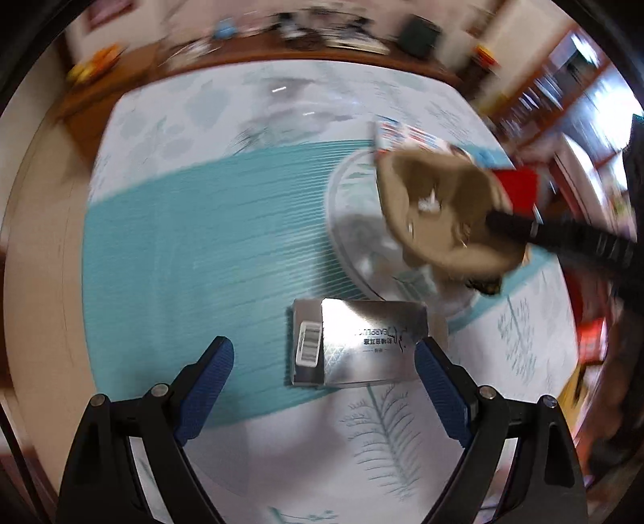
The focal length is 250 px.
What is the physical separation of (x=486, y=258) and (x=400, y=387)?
4.60 inches

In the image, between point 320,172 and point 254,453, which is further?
point 320,172

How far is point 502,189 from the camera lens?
14.0 centimetres

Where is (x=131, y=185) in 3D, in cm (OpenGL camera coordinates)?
(-17.9, 8.3, -17.2)

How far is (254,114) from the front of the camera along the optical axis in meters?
0.22

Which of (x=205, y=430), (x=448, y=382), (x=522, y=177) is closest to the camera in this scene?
(x=448, y=382)

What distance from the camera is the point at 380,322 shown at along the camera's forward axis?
0.568 feet

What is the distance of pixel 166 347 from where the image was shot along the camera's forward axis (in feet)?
0.48

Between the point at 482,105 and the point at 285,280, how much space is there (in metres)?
2.20

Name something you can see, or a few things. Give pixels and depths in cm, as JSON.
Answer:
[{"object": "barcode", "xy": [309, 344], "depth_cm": 16.3}]

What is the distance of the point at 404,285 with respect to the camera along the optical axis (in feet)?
0.65

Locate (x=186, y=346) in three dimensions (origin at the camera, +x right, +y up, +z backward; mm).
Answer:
(-95, -51, -151)

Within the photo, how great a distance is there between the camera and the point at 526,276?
0.24m

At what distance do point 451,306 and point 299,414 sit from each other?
0.16 metres

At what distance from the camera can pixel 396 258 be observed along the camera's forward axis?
205 mm

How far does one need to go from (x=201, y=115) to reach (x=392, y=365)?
0.31 meters

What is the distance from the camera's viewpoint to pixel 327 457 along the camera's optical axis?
0.486 ft

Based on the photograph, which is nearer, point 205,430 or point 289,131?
point 205,430
